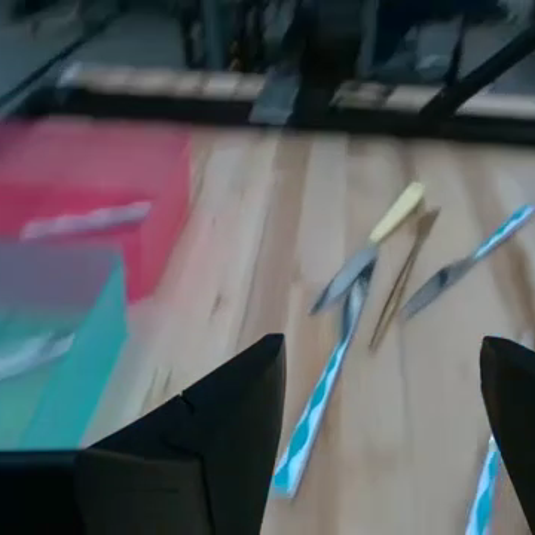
Along the image's horizontal, which way should someone push the yellow-handled knife located at column 412, row 198 to move it toward the teal-patterned knife located at column 290, row 468, right or left?
(a) left (b) right
Answer: (a) left
Would 'it's to the left of the yellow-handled knife located at column 412, row 198' be a correct hint for locating the teal-patterned knife located at column 290, row 468 in this photo?
(a) no (b) yes
Answer: (b) yes
